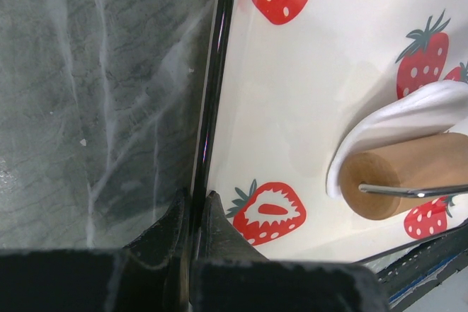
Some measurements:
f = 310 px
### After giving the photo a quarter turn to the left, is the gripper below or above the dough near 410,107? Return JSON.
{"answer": "below"}

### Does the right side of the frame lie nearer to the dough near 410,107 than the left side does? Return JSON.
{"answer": "yes"}

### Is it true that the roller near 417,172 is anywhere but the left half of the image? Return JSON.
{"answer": "yes"}

